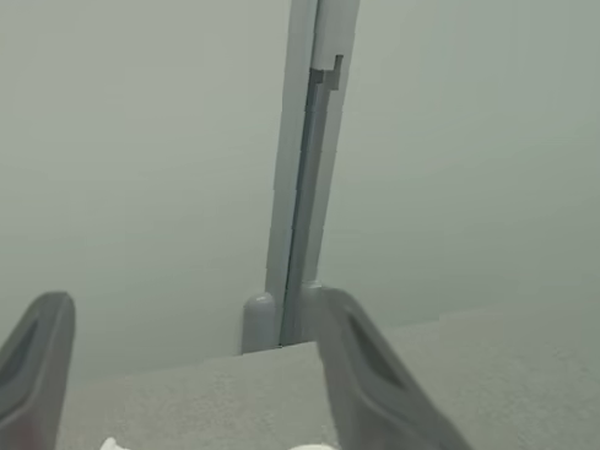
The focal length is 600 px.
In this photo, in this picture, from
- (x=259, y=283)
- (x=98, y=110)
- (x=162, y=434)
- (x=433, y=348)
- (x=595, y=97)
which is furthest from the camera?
(x=595, y=97)

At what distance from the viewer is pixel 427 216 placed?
2.548 feet

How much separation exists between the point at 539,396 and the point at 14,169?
44.8 centimetres

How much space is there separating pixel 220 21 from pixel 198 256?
0.239 metres

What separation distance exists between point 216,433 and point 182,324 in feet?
1.181

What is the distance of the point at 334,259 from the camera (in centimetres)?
74.3

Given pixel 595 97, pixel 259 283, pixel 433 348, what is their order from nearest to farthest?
1. pixel 433 348
2. pixel 259 283
3. pixel 595 97

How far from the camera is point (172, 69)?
55.2cm

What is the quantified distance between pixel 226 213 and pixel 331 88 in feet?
0.563

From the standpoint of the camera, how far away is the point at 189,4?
1.769ft

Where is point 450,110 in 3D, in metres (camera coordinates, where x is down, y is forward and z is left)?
(-0.129, 0.727, -0.168)

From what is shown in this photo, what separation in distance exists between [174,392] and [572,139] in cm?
67.2

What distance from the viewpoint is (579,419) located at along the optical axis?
14.14 inches

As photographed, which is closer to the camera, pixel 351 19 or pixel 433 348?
pixel 433 348

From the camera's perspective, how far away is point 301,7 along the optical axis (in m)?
0.600

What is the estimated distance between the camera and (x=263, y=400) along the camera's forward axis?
34.2 centimetres

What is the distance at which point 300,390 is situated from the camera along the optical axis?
1.156 feet

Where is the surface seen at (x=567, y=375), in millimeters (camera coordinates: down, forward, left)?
(97, 404, -169)

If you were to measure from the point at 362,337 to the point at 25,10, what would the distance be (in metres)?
0.484

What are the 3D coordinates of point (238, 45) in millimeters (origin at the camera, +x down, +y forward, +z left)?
(-170, 577, 59)

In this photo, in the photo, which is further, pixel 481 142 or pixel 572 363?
pixel 481 142

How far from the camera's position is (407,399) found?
8.4 cm

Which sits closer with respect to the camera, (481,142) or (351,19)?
(351,19)
